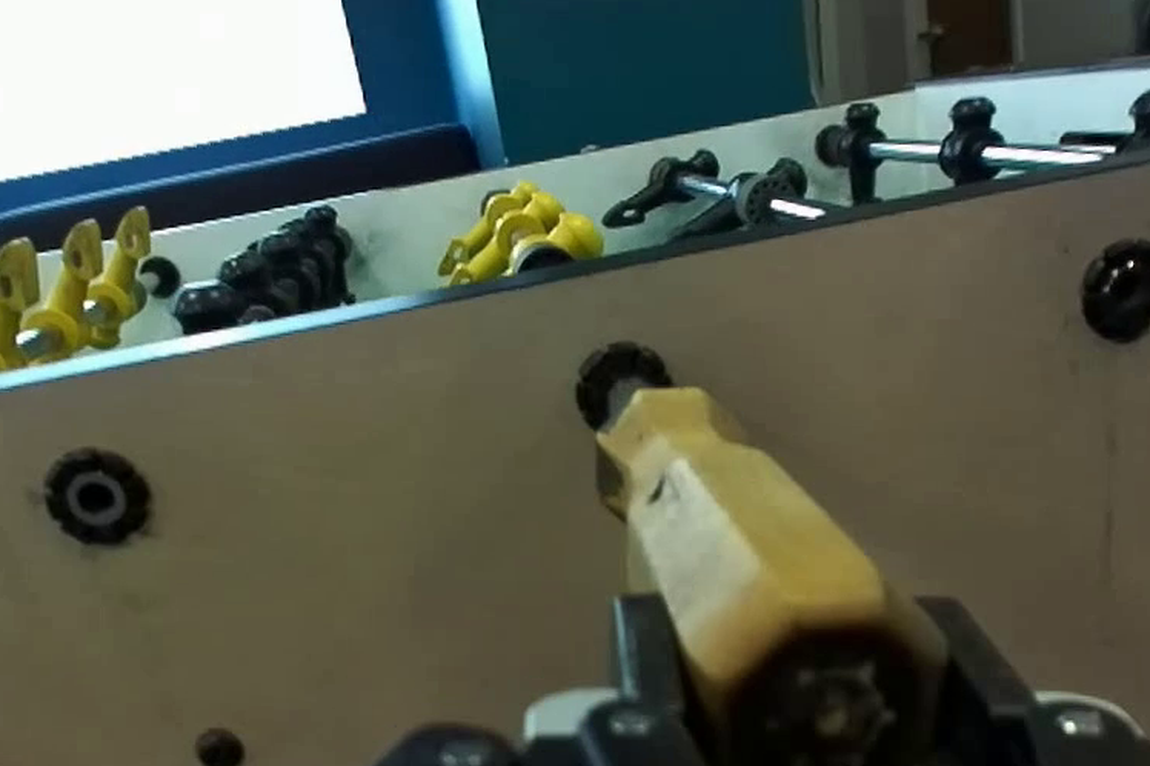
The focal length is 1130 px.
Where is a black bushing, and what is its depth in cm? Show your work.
Pixel: (620, 368)
Opposite edges: (577, 403), (656, 353)
Size in pixels = sqrt((656 - 577)**2 + (403 - 353)**2) = 93 px
Physical size ~ 2.6 cm
Distance from the camera = focal length * physical size / size in pixels = 1130 * 2.6 / 93 = 31.6 cm
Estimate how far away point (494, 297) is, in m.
0.300
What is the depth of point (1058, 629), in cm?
36.2
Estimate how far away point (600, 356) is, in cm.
30.6
